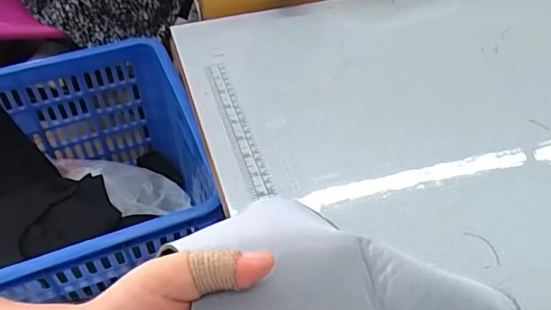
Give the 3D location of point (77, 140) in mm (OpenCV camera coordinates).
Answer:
(-383, -28, 974)

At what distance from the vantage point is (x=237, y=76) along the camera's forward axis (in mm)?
767

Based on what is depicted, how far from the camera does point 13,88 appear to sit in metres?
0.850

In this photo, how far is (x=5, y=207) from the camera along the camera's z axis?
0.903 meters

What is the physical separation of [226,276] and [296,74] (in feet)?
1.921

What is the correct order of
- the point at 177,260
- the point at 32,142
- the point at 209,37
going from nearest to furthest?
the point at 177,260
the point at 209,37
the point at 32,142

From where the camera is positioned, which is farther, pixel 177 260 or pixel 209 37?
pixel 209 37

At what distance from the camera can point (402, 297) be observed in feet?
0.829

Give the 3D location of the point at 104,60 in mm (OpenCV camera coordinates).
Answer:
(-300, -164, 881)

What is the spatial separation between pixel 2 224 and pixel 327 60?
0.653 m

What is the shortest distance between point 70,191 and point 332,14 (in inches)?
21.47

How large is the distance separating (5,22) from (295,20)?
0.764 metres

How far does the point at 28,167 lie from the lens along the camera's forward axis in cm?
90.0

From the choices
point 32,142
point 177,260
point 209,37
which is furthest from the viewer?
point 32,142

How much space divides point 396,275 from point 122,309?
136 millimetres

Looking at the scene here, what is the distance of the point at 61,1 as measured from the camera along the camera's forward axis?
1069 mm

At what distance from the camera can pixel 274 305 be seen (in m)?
0.245

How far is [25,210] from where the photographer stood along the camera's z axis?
0.910 meters

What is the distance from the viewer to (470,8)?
73.6 cm

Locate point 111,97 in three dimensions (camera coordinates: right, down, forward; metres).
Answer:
(-0.309, -0.108, 0.948)

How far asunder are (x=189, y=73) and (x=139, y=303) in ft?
1.615
